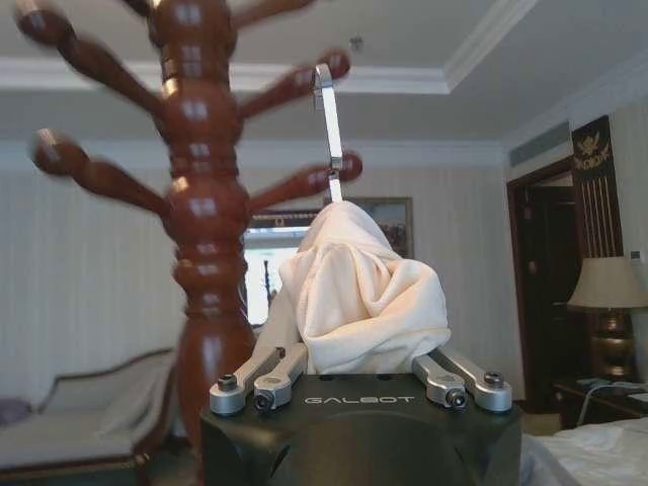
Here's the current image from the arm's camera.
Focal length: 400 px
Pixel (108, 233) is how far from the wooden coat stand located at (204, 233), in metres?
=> 3.29 meters
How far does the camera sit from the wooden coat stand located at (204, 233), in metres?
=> 0.36 meters
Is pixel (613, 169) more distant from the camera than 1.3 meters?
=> yes
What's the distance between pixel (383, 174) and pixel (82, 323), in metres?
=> 2.78 meters
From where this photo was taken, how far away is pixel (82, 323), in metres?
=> 3.13 meters
